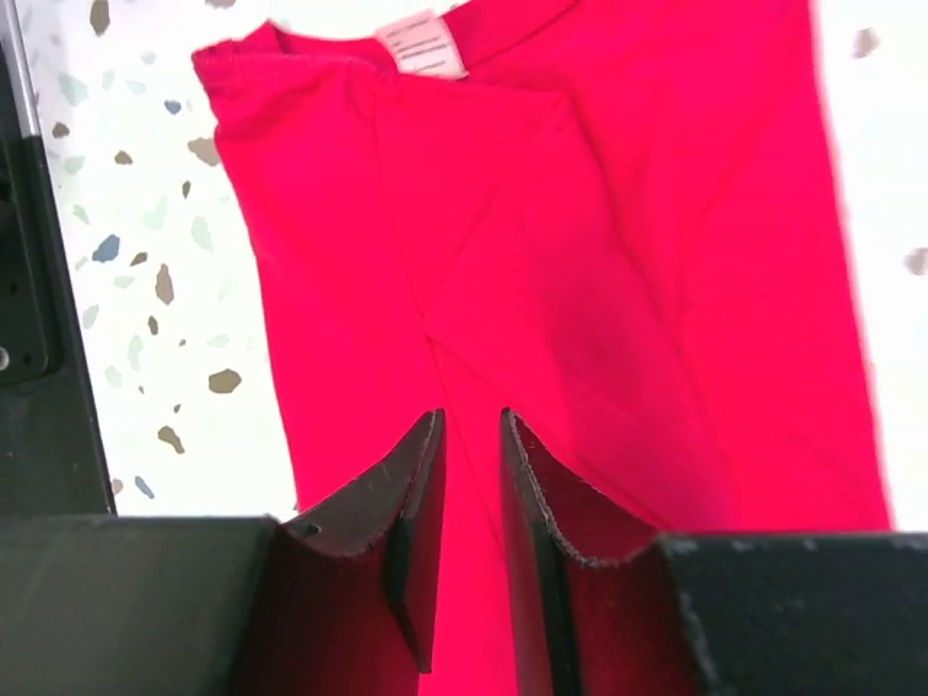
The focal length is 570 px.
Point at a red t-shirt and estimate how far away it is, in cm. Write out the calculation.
Pixel: (582, 235)
Endpoints: (275, 377), (848, 287)
Span in pixels = sqrt((848 - 275)**2 + (377 - 287)**2) = 580 px
Real span ~ 23.7 cm
Depth = focal length * real span / span in pixels = 570 * 23.7 / 580 = 23.3 cm
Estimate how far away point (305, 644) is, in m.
0.038
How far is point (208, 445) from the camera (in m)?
0.291
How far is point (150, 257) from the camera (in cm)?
29.6
